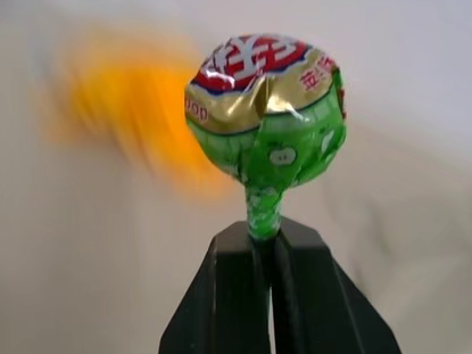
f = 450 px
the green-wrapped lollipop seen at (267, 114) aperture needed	1.1 inches
